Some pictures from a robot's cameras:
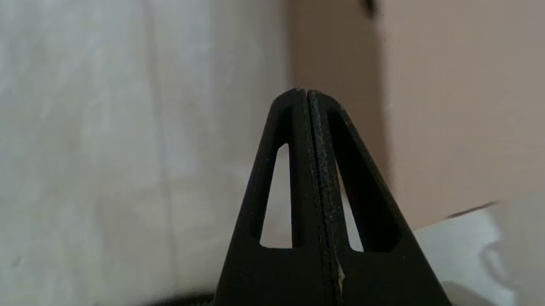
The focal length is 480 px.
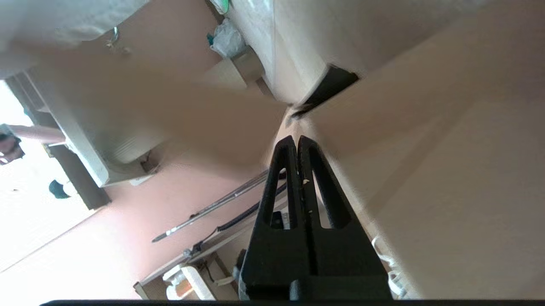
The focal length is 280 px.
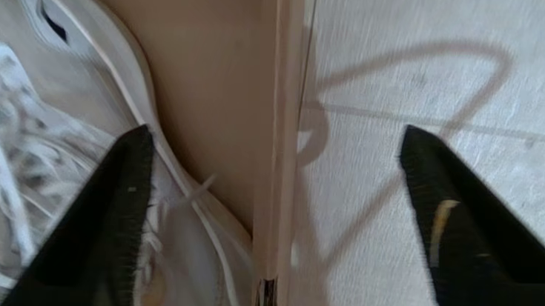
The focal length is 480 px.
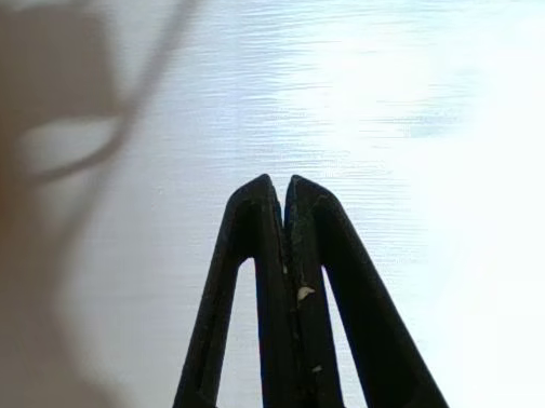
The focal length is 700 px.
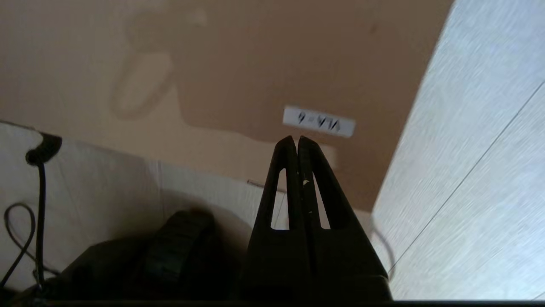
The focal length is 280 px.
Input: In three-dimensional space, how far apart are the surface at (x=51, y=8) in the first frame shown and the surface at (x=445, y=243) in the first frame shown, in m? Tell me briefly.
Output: 0.470 meters
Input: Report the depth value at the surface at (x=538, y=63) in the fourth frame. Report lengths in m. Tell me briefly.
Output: Roughly 0.418 meters.
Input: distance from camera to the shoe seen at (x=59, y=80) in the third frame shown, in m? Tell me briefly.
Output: 0.245 meters.
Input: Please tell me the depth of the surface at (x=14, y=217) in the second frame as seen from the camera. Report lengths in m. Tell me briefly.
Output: Close to 1.547 meters.
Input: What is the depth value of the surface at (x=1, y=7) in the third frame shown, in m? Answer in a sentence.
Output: It's roughly 0.241 meters from the lens.
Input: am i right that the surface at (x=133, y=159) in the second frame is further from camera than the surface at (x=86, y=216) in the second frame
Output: No.
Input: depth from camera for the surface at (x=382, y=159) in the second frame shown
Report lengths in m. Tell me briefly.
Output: About 0.134 meters.
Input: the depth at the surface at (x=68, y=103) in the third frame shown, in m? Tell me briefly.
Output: Around 0.244 meters.
